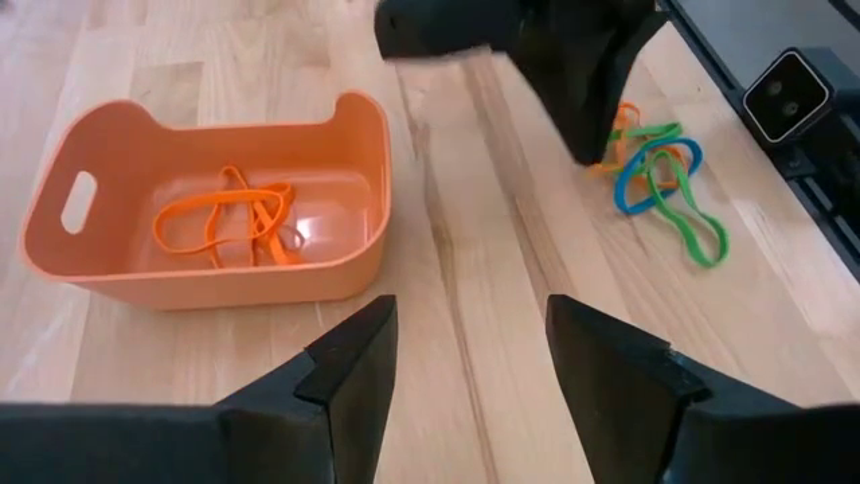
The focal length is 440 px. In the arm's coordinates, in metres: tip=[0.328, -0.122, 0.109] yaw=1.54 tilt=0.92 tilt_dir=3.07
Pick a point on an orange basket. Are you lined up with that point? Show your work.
Orange basket: pixel (151, 163)
Where the gripper would land if lowered vertically: (445, 415)
Gap right in the picture ~ -0.164 m
Gap up in the picture ~ 0.127 m
Picture right, in the arm's axes = (cos(yaw), sin(yaw)) = (cos(1.54), sin(1.54)) = (0.031, 1.000)
Picture up, in the arm's axes = (-sin(yaw), cos(yaw)) = (-1.000, 0.031)
Move = gap right * picture right + gap up * picture up = -0.164 * (0.031, 1.000) + 0.127 * (-1.000, 0.031) = (-0.132, -0.160) m
New position = tip + move = (0.328, -0.122) + (-0.132, -0.160) = (0.196, -0.282) m
Distance to move = sqrt((-0.132)**2 + (-0.160)**2) = 0.207 m
Lined up (within 0.02 m)? 0.207 >= 0.02, so no
